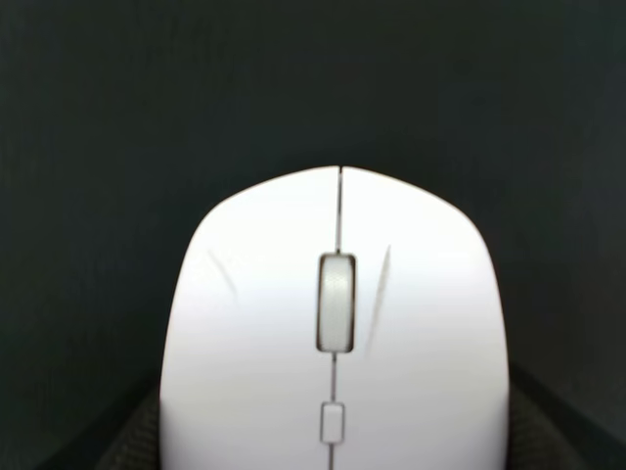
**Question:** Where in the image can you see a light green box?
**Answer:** No light green box in view

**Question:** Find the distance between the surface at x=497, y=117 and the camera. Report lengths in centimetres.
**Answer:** 11.5 cm

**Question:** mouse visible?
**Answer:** Yep

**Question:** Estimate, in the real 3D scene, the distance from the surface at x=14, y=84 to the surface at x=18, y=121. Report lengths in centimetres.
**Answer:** 0.6 cm

